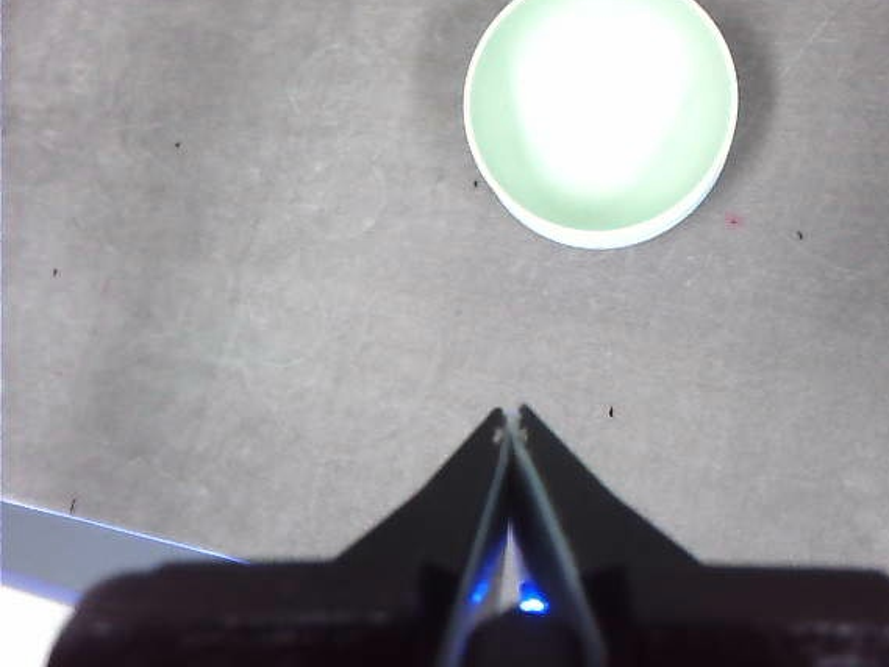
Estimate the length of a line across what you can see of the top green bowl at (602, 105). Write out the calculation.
Real span ≈ 13.8 cm
Edge pixels: (463, 108), (738, 108)
Apparent span = 738 - 463 = 275 px
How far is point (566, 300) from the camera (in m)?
0.43
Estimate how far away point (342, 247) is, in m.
0.46
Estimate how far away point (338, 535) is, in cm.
42.3
